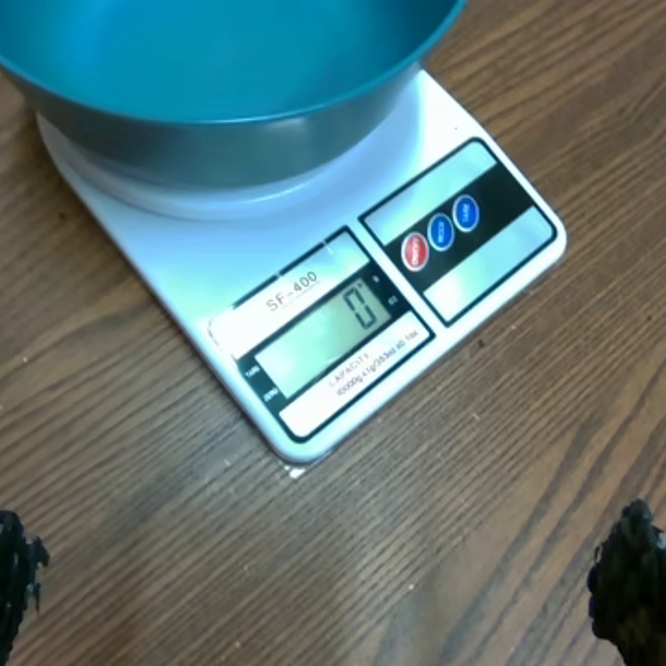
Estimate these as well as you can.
**Question:** Where is the display left-right relative to the gripper fingers, and how far?
**Answer:** The side-to-side move that centers the gripper on the display is 0.9 cm to the right.

**Question:** To center the round blue MODE button seen at (465, 211) on the gripper's axis, what sideways and vertical motion is required?
**Answer:** The lateral and vertical move bringing the gripper in line with the round blue MODE button seen at (465, 211) is 5.7 cm to the right and 0.9 cm up.

**Question:** How far does the scale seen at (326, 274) sit from the gripper fingertips?
**Answer:** The distance from the fingertips to the scale is 14.6 cm.

**Question:** How far is the display beyond where the jaws currently end, along the gripper axis?
**Answer:** Depth-wise, along the approach, the display lies in front of the fingers by 13.7 cm.

